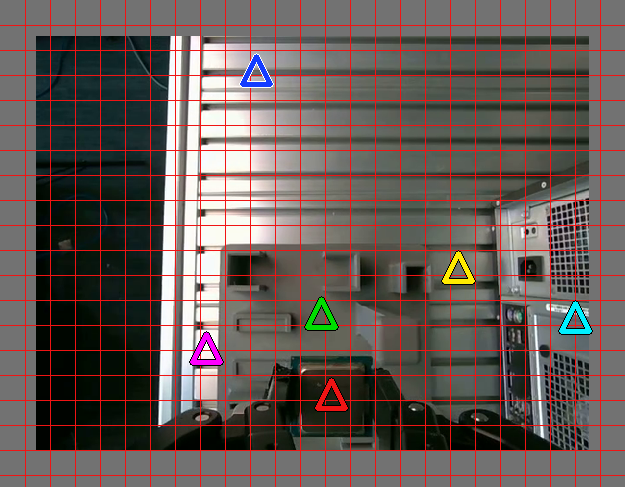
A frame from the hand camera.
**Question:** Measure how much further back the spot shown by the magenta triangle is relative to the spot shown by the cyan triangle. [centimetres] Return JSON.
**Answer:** {"value_cm": 10.4}

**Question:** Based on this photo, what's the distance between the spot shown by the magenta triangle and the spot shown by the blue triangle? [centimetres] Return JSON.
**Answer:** {"value_cm": 31.0}

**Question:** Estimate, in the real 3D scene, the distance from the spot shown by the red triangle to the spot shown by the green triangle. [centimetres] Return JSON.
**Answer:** {"value_cm": 20.4}

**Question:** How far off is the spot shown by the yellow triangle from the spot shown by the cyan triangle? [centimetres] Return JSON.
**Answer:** {"value_cm": 12.4}

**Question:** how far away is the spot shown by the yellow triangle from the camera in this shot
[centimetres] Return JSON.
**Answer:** {"value_cm": 36.5}

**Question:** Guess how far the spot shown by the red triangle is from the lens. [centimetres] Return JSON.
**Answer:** {"value_cm": 14.9}

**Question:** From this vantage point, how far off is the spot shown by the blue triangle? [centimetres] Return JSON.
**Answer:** {"value_cm": 38.3}

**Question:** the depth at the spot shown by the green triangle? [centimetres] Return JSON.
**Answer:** {"value_cm": 35.3}

